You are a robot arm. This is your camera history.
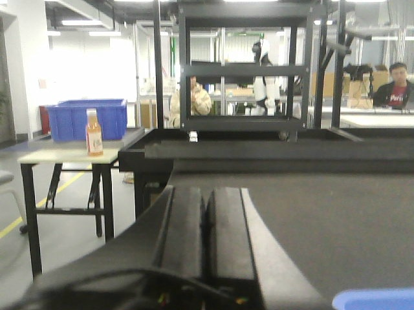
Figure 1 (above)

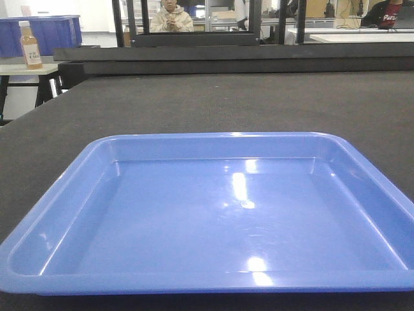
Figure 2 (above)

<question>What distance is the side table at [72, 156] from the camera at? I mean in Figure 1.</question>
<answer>4.1 ft.</answer>
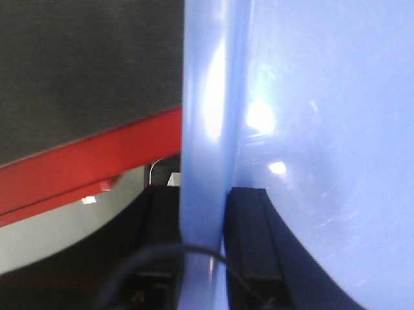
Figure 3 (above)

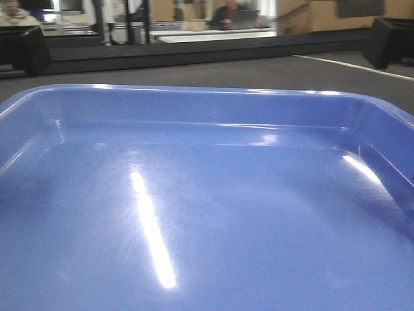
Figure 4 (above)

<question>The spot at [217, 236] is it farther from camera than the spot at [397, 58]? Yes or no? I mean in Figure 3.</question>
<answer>no</answer>
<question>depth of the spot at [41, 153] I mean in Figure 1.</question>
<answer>Roughly 4.2 ft from the viewpoint.</answer>
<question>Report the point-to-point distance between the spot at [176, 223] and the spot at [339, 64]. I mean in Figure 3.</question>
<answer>Estimated: 0.3 ft.</answer>
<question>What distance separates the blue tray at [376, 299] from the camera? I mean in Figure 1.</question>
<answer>Somewhere near 1.2 ft.</answer>
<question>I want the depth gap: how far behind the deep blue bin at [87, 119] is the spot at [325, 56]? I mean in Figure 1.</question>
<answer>2.1 ft, approximately.</answer>
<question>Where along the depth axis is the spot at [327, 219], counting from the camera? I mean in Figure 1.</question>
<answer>I'd say 2.1 ft.</answer>
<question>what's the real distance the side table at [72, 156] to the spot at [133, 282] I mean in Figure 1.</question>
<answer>Estimated: 4.2 ft.</answer>
